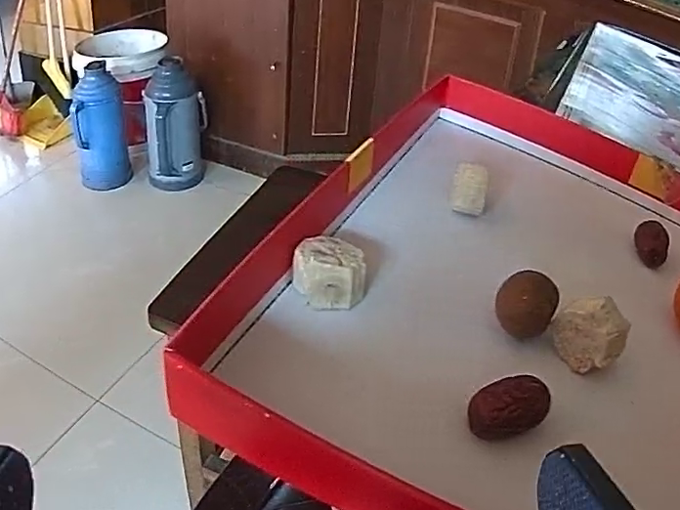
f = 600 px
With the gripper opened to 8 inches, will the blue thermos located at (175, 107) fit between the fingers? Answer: Yes
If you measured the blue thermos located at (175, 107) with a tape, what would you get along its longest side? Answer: About 15 inches
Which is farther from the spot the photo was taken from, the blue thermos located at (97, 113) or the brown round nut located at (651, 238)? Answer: The blue thermos
